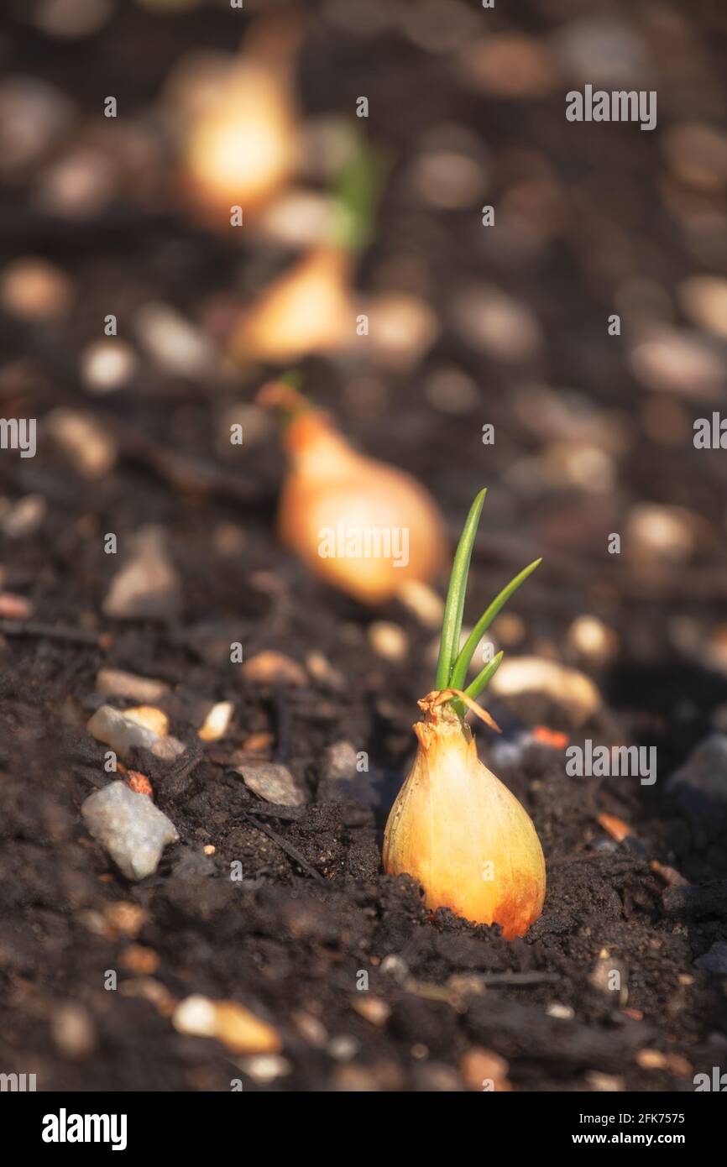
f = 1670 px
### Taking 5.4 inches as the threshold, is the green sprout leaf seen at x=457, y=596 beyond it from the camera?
Yep.

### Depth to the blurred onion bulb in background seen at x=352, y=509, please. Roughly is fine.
29 centimeters.

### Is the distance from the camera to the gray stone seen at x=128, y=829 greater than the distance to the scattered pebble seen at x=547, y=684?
Nope.

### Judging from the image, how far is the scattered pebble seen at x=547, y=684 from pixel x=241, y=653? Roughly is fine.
5 centimeters.

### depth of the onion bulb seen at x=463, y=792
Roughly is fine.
21 centimeters.

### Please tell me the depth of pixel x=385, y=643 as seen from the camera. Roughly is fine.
28 centimeters.

